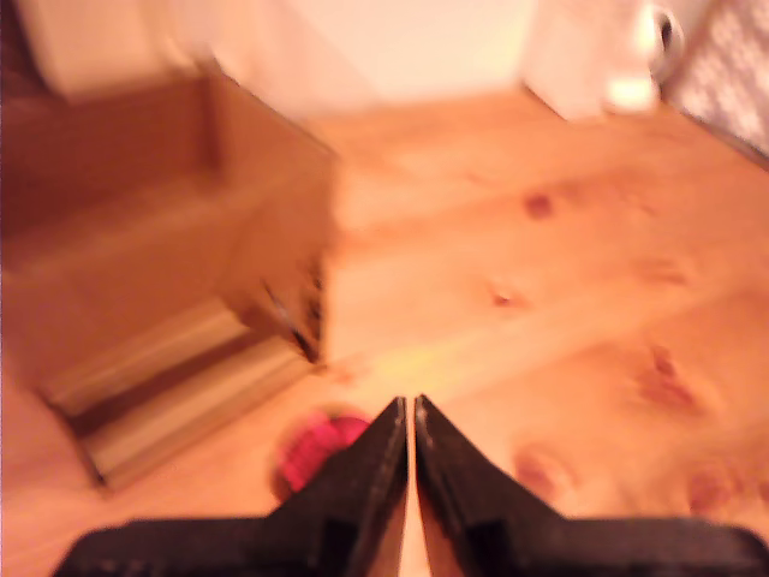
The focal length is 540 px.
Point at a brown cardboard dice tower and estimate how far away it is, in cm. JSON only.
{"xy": [113, 281], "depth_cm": 21.6}
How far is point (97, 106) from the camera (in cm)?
26.6
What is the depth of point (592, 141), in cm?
62.6
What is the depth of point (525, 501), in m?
0.08
